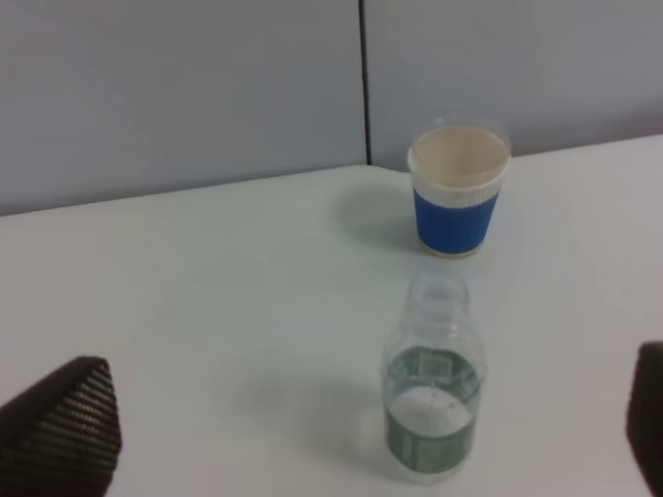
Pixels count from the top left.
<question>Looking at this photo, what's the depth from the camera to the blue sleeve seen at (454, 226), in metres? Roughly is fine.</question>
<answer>0.49 m</answer>
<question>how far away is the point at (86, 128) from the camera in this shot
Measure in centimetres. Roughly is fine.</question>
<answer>57 cm</answer>
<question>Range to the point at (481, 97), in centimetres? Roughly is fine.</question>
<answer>59 cm</answer>
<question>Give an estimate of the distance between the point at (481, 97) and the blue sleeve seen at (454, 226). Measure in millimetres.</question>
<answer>165 mm</answer>
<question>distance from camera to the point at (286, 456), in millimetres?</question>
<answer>417 mm</answer>
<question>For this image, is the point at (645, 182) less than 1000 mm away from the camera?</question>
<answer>yes</answer>
